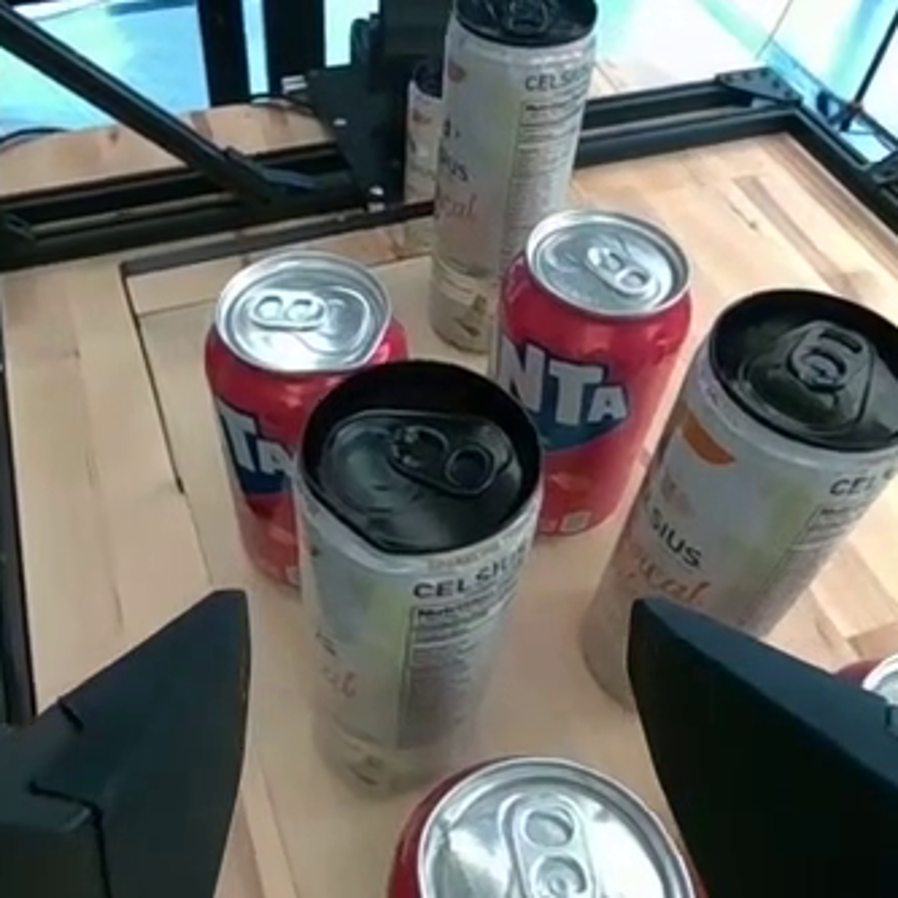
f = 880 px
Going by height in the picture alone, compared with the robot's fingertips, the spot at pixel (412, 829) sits lower.
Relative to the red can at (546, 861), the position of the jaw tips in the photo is higher.
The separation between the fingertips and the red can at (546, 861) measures 8.9 centimeters.
